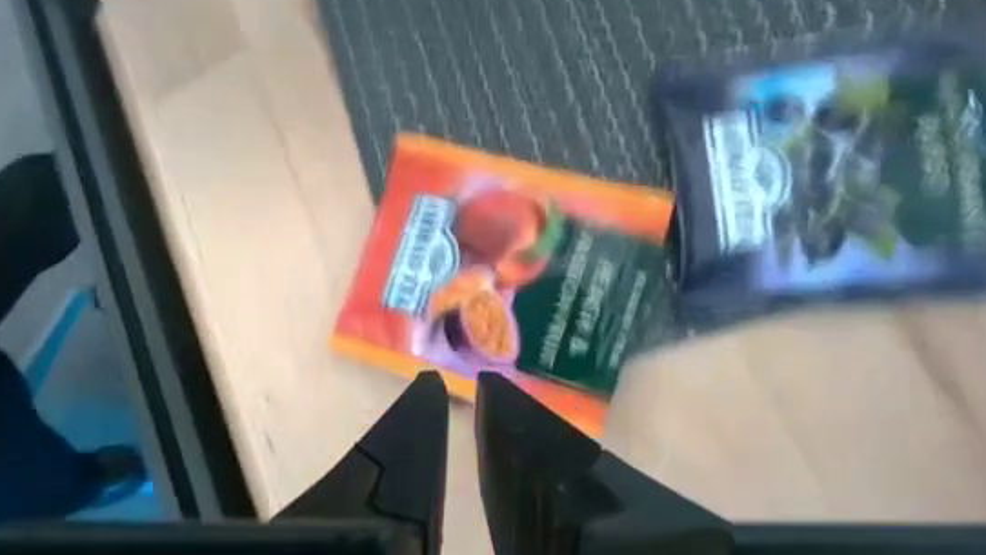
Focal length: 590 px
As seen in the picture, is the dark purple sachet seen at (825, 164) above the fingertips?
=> yes
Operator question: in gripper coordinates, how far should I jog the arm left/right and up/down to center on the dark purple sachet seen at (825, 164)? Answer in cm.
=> 8.8 to the right, 3.7 up
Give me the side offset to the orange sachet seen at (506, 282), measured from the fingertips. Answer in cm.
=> 1.4 to the right
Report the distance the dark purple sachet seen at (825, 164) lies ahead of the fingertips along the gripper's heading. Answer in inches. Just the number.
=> 1.9
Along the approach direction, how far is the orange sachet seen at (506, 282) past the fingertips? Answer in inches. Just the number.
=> 2.1
